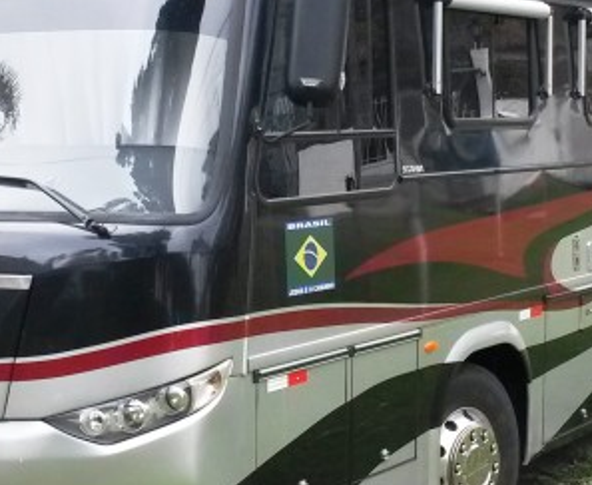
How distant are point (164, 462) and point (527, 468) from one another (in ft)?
13.5

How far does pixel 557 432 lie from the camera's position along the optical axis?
7627mm

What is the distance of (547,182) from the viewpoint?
7369 mm

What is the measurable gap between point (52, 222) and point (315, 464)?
1.39 metres

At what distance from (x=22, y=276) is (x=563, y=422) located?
378cm

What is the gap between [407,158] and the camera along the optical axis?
241 inches

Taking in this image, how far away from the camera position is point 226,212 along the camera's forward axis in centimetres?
499

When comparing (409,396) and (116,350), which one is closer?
(116,350)

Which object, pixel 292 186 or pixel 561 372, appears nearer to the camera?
pixel 292 186

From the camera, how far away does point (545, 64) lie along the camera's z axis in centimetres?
740

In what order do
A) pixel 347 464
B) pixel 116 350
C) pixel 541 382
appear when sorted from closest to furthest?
pixel 116 350 < pixel 347 464 < pixel 541 382

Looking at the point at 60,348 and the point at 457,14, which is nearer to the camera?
the point at 60,348

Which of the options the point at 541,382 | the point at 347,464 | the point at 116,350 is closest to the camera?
the point at 116,350

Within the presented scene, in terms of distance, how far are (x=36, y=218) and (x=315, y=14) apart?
1.21m

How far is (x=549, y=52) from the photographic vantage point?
743cm

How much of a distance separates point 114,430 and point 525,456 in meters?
3.09

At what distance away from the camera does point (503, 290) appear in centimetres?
694

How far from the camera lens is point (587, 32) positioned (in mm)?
7828

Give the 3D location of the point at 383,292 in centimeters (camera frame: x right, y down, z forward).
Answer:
(36, 21, 594)

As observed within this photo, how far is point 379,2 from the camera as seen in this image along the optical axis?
237 inches

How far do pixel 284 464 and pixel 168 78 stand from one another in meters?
1.46

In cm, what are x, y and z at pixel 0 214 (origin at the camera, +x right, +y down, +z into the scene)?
(-104, -10, 505)

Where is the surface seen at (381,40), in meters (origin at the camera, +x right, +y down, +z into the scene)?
(0.36, -0.84, 6.02)
